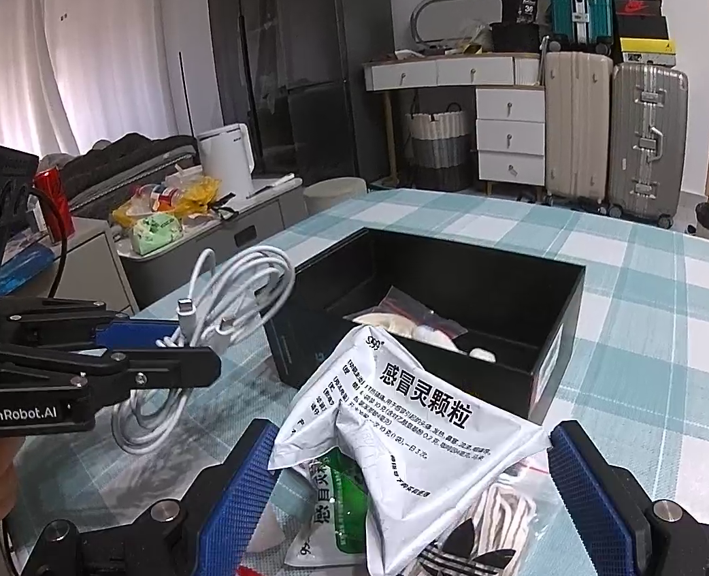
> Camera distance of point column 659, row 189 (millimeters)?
That's 1416 millimeters.
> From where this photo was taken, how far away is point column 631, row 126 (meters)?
I'd estimate 1.387 meters.
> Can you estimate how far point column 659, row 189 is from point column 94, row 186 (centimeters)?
About 249.1 centimeters.
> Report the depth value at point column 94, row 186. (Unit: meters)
Close to 1.593 meters.
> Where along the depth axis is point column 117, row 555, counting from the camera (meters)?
Approximately 0.059 meters.
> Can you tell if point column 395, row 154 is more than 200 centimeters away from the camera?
yep
